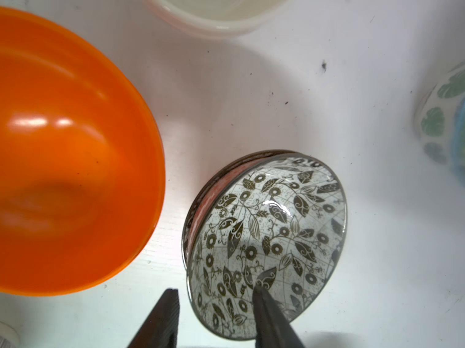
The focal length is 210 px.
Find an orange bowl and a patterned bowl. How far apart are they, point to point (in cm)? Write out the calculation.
Orange bowl: pixel (37, 152), depth ≈ 12.5 cm
Patterned bowl: pixel (270, 228), depth ≈ 17.4 cm
Gap across the image ≈ 16.3 cm
Depth gap = 17.4 − 12.5 = 4.9 cm
Distance = √(gap across the image² + depth gap²) = √(16.3² + 4.9²) = 17.0 cm
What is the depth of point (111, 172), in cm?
14.1
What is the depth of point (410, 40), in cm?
18.1
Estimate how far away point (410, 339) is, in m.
0.313
